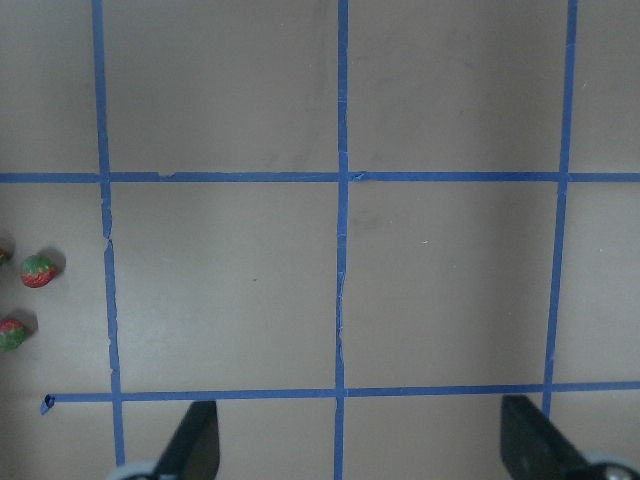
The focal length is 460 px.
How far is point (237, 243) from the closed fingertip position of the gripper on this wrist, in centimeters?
35.0

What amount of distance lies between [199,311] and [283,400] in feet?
0.449

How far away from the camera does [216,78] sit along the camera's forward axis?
46.7 centimetres

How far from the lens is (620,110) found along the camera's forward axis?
19.32 inches

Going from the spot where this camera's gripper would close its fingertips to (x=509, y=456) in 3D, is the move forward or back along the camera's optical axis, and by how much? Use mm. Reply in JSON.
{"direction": "back", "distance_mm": 21}

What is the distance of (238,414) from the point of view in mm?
518

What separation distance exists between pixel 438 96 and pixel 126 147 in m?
0.324

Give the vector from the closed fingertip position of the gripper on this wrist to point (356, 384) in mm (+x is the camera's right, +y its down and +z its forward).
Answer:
(27, 102, 360)

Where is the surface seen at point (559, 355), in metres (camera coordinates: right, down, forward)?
(0.271, 0.130, 0.528)

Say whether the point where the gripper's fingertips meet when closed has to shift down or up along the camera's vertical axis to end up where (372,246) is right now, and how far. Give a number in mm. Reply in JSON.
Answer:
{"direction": "up", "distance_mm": 52}

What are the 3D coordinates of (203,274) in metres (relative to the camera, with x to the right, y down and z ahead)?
(-0.125, 0.035, 0.494)

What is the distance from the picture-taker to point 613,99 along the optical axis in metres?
0.489

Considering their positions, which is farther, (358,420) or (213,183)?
(358,420)

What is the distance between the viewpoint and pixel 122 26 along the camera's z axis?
45.6 centimetres

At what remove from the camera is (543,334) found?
52.3cm

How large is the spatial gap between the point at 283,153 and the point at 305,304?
0.534 ft

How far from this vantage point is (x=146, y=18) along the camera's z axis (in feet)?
1.496

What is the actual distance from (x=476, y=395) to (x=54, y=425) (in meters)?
0.472

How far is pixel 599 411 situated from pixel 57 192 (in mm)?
648

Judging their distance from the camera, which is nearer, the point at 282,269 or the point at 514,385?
the point at 282,269

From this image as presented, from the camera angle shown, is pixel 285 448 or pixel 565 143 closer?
pixel 565 143

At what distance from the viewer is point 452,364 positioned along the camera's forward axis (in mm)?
523

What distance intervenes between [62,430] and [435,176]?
19.41 inches

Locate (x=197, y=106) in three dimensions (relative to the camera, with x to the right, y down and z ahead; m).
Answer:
(-0.125, -0.137, 0.470)

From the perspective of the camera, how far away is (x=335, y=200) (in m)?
0.490
